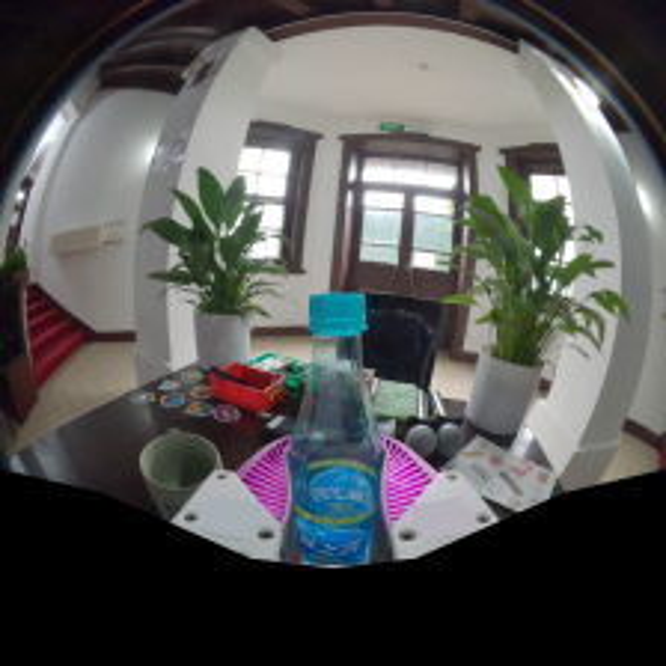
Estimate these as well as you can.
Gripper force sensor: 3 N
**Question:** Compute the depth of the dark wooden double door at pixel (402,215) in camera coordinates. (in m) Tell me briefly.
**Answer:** 4.11 meters or so.

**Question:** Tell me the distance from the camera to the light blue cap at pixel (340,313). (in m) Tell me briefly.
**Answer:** It's 0.11 meters away.

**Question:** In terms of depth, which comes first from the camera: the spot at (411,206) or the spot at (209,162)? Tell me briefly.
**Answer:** I'd say the spot at (209,162).

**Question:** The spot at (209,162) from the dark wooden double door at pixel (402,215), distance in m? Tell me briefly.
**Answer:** Roughly 3.61 meters in a straight line.

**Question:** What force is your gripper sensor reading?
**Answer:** My gripper force sensor is reading 3 N.

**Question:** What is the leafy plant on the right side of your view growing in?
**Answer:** It is growing in a white pot.

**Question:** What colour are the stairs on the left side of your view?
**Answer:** The stairs are red.

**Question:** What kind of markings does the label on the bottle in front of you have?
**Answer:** The label has pale lettering on a blue background.

